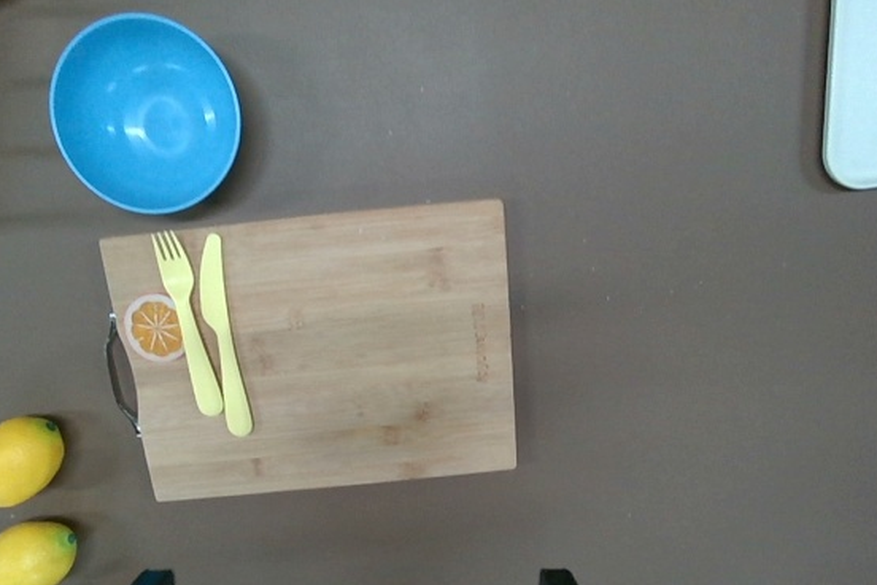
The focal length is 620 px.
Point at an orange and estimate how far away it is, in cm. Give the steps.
Location: (150, 318)
Edge pixels: (144, 296), (160, 362)
Apparent size = √((160 - 144)² + (362 - 296)²) = 68 px
Real size ≈ 5.7 cm
Depth = focal length × real size / apparent size = 620 × 5.7 / 68 = 52.0 cm
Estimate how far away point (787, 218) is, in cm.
51.3
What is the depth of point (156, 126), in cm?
47.2
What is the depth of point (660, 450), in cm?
56.6
